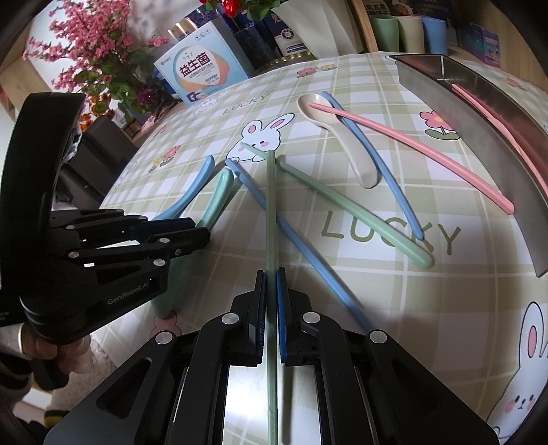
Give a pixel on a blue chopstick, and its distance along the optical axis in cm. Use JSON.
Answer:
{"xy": [297, 240], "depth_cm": 13.6}

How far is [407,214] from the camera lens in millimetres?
111

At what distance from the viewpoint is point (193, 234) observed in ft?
0.51

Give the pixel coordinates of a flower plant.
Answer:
(99, 61)

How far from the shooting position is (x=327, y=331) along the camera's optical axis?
6.9 cm

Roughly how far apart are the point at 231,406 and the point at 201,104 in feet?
1.99

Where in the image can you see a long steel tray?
(486, 113)

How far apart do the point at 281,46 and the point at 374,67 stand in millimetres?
468

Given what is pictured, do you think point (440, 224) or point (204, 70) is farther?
point (204, 70)

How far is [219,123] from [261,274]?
0.973ft

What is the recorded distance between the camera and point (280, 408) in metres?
0.09

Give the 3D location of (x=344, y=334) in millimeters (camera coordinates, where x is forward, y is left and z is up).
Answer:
(67, -27, -39)

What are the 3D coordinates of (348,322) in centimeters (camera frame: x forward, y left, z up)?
(9.8, -4.1, -5.1)

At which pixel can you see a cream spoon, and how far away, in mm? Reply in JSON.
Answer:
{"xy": [345, 137], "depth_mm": 144}

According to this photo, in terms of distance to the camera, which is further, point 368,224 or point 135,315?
point 135,315

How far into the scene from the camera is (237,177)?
20.6 centimetres

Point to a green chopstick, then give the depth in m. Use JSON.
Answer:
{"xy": [271, 212], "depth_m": 0.151}

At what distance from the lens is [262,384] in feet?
0.32

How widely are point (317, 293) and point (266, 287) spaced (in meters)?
0.03

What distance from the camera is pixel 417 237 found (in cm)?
10.2

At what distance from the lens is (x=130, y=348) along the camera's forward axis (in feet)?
0.49

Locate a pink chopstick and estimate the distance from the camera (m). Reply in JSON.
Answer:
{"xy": [410, 144], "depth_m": 0.133}
